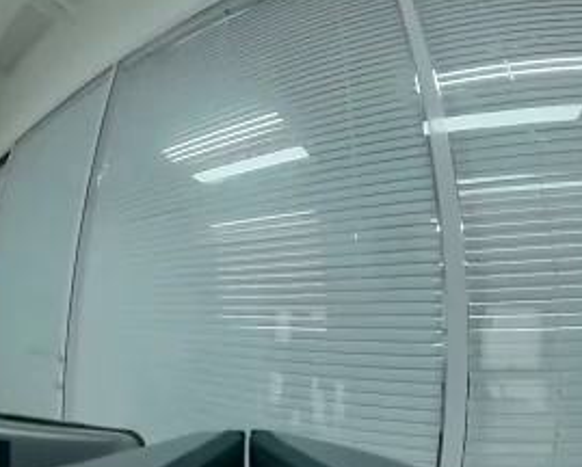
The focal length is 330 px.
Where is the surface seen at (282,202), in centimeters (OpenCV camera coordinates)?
(-1.9, -6.9, 72.1)

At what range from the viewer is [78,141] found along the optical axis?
3.996ft

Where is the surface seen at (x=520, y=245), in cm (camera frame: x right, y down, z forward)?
(38.7, 1.1, 50.0)

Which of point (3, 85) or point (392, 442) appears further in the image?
point (3, 85)

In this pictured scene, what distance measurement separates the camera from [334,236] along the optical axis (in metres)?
0.649

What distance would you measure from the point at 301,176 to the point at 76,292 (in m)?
0.824

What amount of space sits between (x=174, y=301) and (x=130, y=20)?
1375 millimetres

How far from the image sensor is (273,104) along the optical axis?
32.17 inches

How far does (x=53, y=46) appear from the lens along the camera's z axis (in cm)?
186.6

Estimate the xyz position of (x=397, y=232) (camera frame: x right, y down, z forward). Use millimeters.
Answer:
(196, -4, 600)

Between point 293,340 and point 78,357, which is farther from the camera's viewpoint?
point 78,357

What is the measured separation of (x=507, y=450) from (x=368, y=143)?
24.27 inches

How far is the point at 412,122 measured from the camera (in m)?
0.649

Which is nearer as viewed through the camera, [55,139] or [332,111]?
[332,111]

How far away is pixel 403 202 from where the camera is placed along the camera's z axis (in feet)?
2.007

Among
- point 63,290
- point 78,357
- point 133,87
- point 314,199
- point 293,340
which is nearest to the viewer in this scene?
point 293,340

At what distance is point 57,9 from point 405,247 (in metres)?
2.957

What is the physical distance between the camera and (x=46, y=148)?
4.546 feet

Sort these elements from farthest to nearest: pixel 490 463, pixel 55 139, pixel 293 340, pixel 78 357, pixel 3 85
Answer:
1. pixel 3 85
2. pixel 55 139
3. pixel 78 357
4. pixel 293 340
5. pixel 490 463

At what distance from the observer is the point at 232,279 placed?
2.342ft

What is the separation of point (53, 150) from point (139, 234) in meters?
0.921

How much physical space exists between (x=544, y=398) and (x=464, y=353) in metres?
0.160

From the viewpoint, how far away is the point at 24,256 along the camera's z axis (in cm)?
118.6
